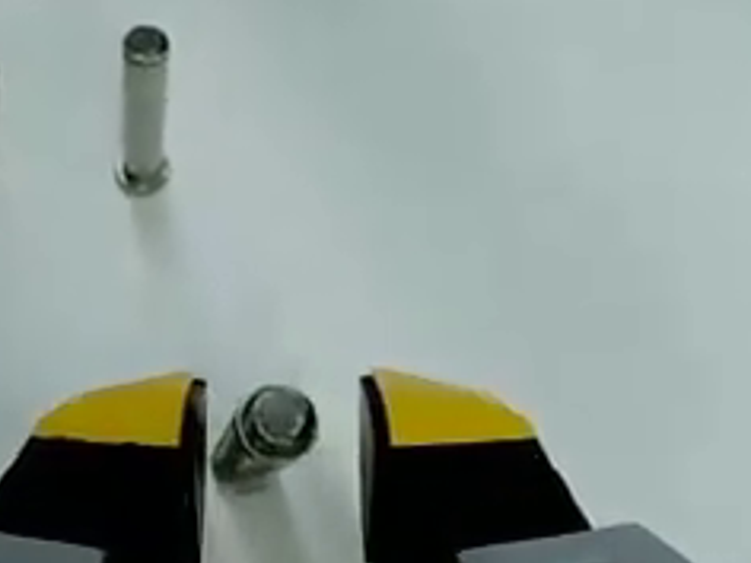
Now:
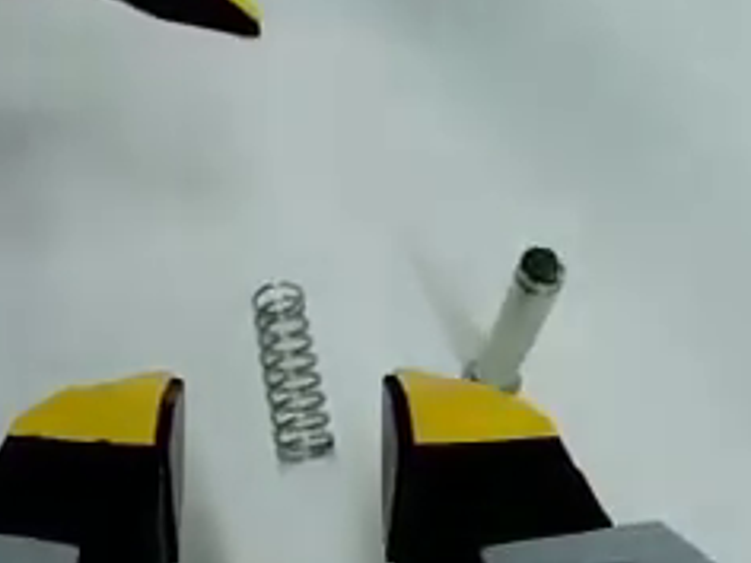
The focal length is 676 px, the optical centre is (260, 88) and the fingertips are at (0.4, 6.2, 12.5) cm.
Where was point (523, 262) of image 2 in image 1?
[129, 37]
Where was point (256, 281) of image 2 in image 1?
out of view
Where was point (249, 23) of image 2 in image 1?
out of view
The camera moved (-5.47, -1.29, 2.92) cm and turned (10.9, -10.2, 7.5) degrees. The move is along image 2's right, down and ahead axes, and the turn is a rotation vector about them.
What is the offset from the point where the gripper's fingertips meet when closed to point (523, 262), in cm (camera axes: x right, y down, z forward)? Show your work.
In image 1: (129, 37)
Lens distortion: too large to triangulate
Depth ≈ 13.5 cm
Right of the camera ≈ 5.7 cm
Down from the camera ≈ 3.8 cm
From the fingertips = (right, down, depth) - fingertips = (5.7, 3.8, 13.5) - (0.4, 6.2, 12.5) = (5.3, -2.4, 1.0) cm
Would closing now pinch that exact spot? no
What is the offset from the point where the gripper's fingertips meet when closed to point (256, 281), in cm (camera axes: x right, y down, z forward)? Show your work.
In image 1: out of view, so can't triangulate
Depth ≈ 20.4 cm
Right of the camera ≈ -0.1 cm
Down from the camera ≈ 6.0 cm
From the fingertips = (right, down, depth) - fingertips = (-0.1, 6.0, 20.4) - (0.4, 6.2, 12.5) = (-0.5, -0.2, 7.9) cm
Would closing now pinch that exact spot? no
